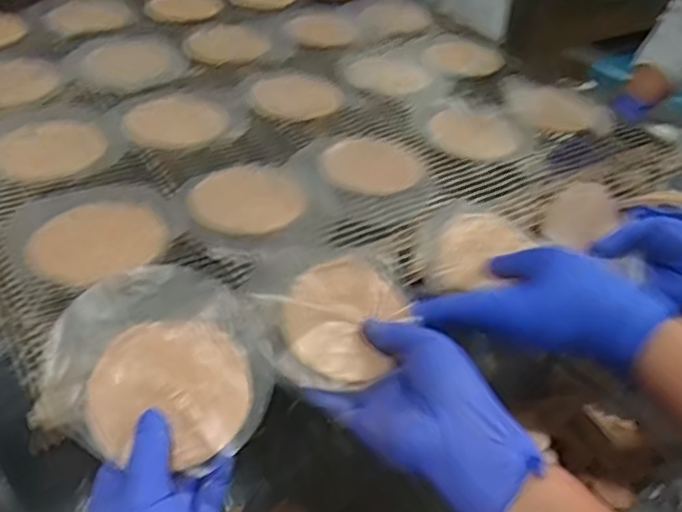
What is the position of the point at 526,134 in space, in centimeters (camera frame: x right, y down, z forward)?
(17.5, -11.5, 60.0)

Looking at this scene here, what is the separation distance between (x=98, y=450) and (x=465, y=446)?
0.196 m

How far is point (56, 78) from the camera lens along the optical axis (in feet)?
2.012

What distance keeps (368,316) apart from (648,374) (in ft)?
0.568

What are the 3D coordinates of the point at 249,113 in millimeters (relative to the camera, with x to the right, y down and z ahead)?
(-86, -133, 595)

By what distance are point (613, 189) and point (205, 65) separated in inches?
17.02

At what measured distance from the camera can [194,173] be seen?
0.534 metres

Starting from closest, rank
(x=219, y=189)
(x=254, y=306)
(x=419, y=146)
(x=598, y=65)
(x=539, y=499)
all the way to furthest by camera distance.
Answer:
1. (x=539, y=499)
2. (x=254, y=306)
3. (x=219, y=189)
4. (x=419, y=146)
5. (x=598, y=65)

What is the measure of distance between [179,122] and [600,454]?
612 millimetres

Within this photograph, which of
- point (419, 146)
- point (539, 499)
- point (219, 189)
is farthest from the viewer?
point (419, 146)

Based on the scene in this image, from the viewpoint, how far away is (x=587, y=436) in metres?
0.777

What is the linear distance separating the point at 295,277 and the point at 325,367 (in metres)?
0.064

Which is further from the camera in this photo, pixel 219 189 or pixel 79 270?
pixel 219 189

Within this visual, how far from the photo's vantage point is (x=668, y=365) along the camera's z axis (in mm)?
367

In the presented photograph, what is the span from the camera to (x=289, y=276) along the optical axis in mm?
423

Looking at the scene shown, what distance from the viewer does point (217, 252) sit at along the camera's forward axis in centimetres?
44.5

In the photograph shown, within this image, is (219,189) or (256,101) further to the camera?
(256,101)

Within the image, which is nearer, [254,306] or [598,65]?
[254,306]

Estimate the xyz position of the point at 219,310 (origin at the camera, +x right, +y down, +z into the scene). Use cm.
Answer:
(-7.4, 3.3, 38.8)

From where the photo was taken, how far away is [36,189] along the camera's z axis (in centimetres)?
49.4

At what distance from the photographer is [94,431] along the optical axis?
342 mm

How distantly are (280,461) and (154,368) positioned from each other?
1.330ft

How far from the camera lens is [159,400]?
1.180 ft
